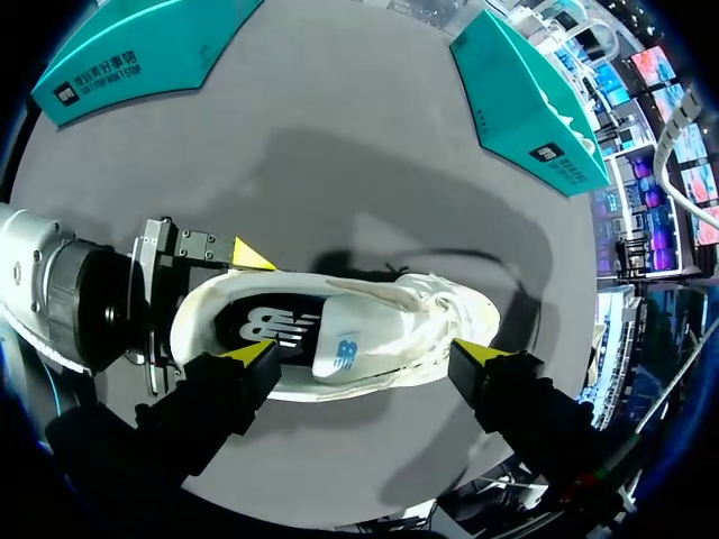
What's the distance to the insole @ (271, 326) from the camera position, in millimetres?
164 mm

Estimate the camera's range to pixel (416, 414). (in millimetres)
241 mm

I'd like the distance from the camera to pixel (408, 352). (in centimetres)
14.9 cm

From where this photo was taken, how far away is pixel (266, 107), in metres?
0.214 m

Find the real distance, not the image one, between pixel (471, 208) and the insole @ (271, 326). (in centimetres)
27.5 cm

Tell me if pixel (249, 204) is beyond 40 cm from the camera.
no

